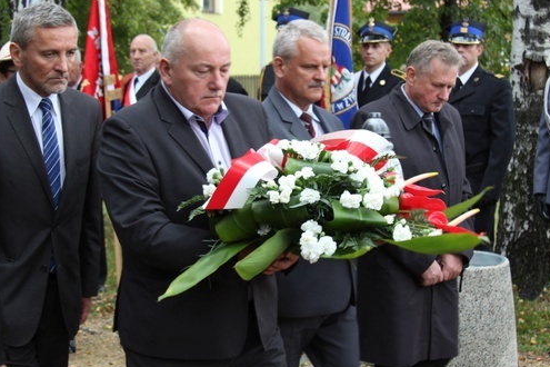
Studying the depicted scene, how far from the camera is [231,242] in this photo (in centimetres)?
320

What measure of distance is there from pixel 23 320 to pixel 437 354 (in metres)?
2.12

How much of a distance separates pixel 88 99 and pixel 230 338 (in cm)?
167

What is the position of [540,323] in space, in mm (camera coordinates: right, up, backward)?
(2185, -1146, -7569)

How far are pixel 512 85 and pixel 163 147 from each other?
569cm

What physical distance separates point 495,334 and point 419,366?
1.55 metres

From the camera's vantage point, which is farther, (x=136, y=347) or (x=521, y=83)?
(x=521, y=83)

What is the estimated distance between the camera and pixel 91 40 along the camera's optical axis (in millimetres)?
9804

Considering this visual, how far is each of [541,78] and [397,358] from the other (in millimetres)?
4383

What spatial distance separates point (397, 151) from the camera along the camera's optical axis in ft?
15.4

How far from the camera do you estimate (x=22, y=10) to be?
423 centimetres

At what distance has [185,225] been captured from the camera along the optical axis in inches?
135

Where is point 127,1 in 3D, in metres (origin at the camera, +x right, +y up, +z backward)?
(-3.32, 4.08, -20.17)

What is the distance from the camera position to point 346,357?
14.9 ft

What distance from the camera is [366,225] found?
3080 mm

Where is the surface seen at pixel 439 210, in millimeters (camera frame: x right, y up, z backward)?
(613, -101, -3402)

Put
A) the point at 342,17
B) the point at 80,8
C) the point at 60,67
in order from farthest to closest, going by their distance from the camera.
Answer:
the point at 80,8 → the point at 342,17 → the point at 60,67

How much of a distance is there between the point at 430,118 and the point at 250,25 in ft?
124

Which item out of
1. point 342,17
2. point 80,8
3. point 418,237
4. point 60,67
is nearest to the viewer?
point 418,237

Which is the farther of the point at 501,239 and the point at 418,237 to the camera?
the point at 501,239

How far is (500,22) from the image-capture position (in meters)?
13.6

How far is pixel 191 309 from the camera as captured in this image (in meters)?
3.43

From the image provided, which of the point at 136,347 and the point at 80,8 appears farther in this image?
the point at 80,8
